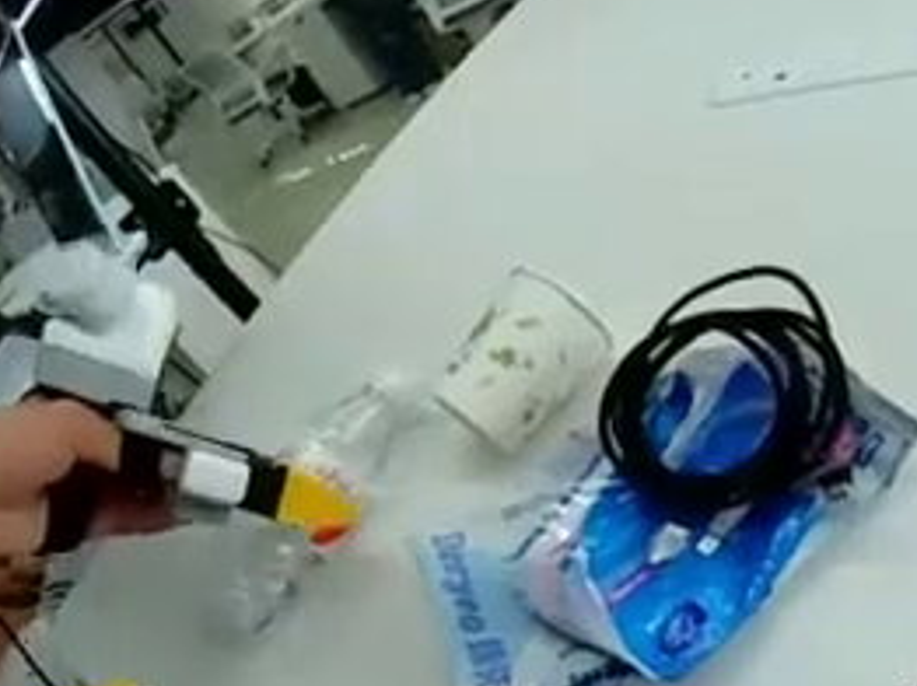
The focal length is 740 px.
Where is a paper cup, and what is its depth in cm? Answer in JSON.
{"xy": [537, 341], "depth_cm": 36.3}
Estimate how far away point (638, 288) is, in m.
0.43
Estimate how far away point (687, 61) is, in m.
0.63
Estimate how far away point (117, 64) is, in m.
4.47
